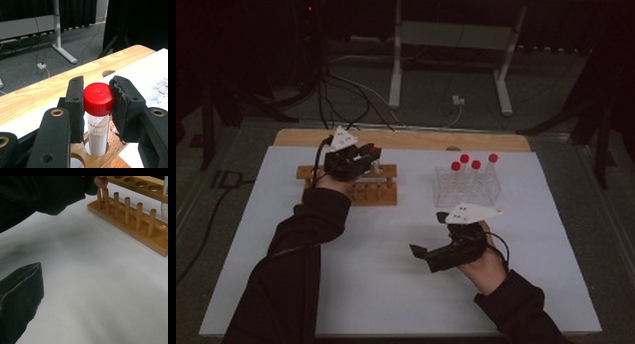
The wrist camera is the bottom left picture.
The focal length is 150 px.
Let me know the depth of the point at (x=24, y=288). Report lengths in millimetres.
Roughly 72 mm.
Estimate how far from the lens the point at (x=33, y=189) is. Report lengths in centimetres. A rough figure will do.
Roughly 22 cm.
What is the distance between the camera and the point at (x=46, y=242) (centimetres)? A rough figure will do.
Roughly 35 cm.
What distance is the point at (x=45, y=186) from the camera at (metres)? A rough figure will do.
Roughly 0.22 m.
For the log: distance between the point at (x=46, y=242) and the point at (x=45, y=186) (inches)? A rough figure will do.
Roughly 6 in.
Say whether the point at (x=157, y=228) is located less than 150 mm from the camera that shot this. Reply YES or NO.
NO.
